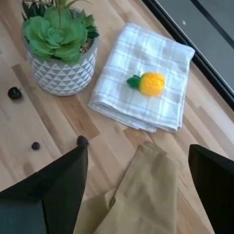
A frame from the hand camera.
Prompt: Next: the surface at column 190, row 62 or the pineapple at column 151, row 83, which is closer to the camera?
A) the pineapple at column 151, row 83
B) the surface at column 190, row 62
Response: A) the pineapple at column 151, row 83

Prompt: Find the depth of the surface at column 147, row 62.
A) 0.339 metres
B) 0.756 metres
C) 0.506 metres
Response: C) 0.506 metres

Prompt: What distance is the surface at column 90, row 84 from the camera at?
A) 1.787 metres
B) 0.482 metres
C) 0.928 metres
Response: B) 0.482 metres

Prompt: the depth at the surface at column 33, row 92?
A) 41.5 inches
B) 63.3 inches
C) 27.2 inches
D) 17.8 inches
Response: D) 17.8 inches

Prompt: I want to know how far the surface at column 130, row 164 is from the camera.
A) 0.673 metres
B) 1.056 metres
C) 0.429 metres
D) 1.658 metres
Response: C) 0.429 metres

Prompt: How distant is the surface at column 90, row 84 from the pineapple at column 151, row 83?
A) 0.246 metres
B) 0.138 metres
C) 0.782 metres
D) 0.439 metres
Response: B) 0.138 metres

